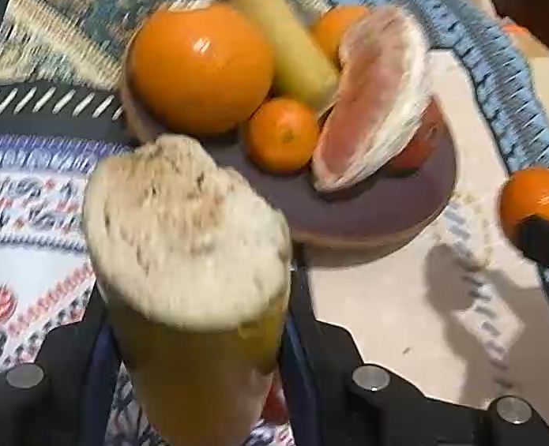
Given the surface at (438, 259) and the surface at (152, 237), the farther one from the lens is the surface at (438, 259).
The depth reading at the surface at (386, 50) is 216 mm.
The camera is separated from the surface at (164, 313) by 76 mm.
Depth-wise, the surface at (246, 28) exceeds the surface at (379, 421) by 139 mm.
